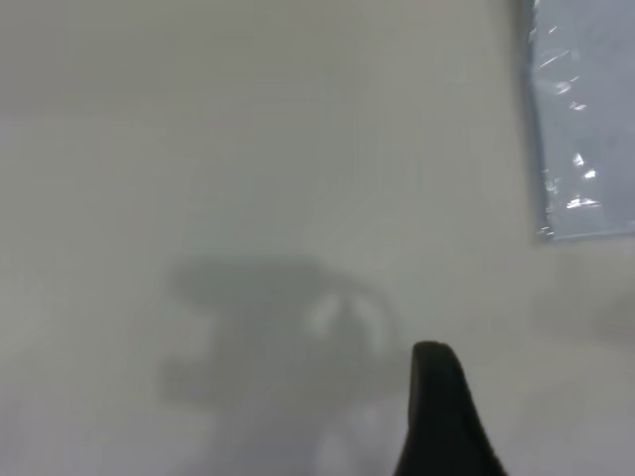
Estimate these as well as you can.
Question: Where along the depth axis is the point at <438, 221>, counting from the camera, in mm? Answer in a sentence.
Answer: The point at <438, 221> lies at roughly 419 millimetres from the camera.

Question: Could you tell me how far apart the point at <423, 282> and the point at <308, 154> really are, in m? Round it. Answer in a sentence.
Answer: The estimated distance from the point at <308, 154> to the point at <423, 282> is 0.12 metres.

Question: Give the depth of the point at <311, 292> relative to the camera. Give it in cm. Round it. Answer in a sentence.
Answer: From the viewpoint of this photo, the point at <311, 292> is 41 centimetres away.

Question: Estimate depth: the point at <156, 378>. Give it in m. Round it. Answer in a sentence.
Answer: The point at <156, 378> sits 0.40 metres from the camera.

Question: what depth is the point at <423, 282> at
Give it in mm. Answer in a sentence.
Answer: The depth of the point at <423, 282> is 415 millimetres.

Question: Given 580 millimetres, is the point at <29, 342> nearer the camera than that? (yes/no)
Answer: Yes.

